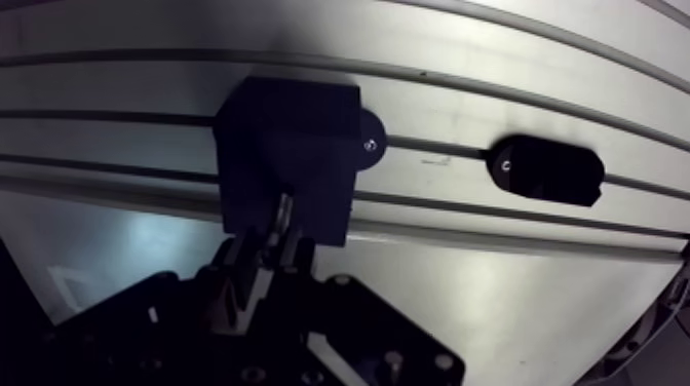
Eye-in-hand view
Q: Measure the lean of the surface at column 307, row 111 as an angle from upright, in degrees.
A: 4
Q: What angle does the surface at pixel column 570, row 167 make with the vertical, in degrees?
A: 37
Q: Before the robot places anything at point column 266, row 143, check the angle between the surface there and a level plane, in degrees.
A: 2
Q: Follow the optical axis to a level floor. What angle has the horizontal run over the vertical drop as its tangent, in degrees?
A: 34
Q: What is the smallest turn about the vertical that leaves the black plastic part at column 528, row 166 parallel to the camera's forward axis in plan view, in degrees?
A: 85
